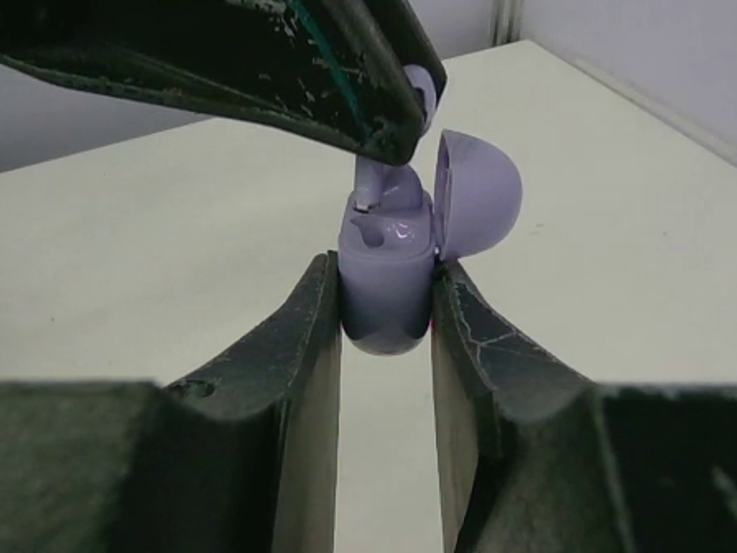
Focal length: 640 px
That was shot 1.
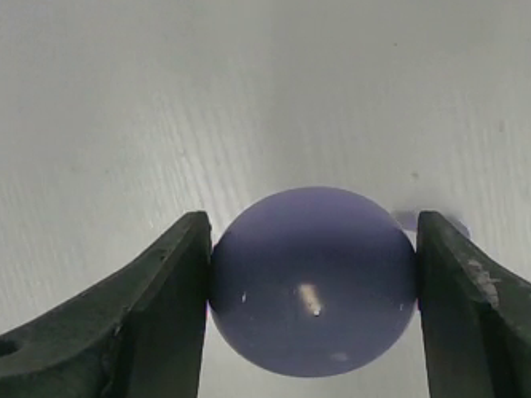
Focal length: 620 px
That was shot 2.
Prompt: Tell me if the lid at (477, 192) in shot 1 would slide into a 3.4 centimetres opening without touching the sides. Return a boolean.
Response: True

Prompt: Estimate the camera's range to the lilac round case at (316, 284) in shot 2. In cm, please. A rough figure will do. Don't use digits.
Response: Thirteen centimetres

